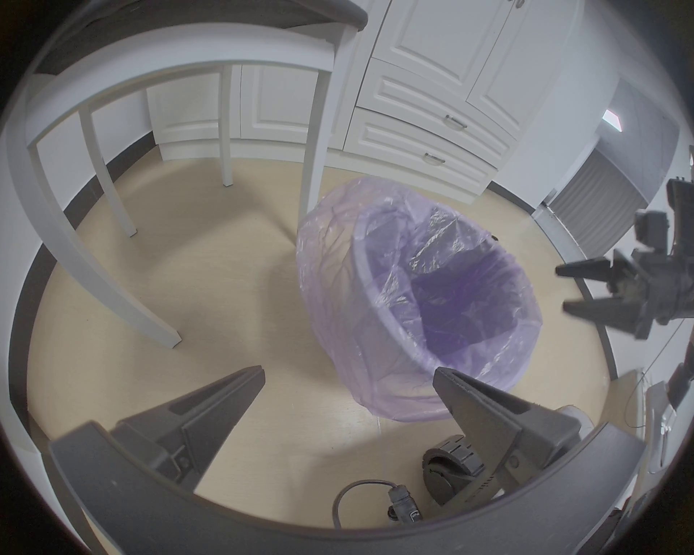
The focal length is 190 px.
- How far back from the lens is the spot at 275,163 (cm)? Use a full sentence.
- Seen from the camera, the spot at 275,163 lies at a depth of 64.9 cm.
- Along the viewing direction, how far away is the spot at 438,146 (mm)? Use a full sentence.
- The spot at 438,146 sits 643 mm from the camera.
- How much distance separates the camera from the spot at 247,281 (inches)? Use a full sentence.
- The range from the camera to the spot at 247,281 is 14.0 in.
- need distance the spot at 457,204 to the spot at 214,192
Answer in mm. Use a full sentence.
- The vector from the spot at 457,204 to the spot at 214,192 has a length of 1101 mm.
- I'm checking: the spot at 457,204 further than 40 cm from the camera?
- Yes.
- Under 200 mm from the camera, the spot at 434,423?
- No.
